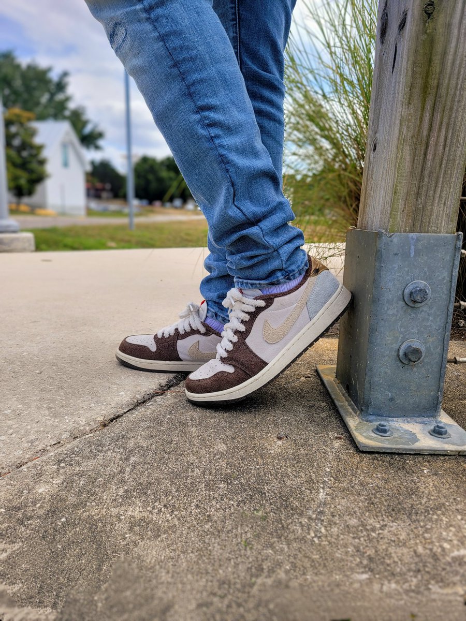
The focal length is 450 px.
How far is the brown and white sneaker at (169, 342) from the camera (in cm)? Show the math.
Edge pixels: (116, 356), (206, 308)
Actual size parallel to the image plane ≈ 25.2 cm
Size in the image = √((206 − 116)² + (356 − 308)²) = 102 px
Distance from the camera = focal length × actual size / size in the image = 450 × 25.2 / 102 = 111.2 cm
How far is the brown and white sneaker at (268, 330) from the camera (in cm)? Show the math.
Edge pixels: (186, 397), (326, 268)
Actual size parallel to the image plane ≈ 38.0 cm
Size in the image = √((326 − 186)² + (397 − 268)²) = 190 px
Distance from the camera = focal length × actual size / size in the image = 450 × 38.0 / 190 = 90.0 cm
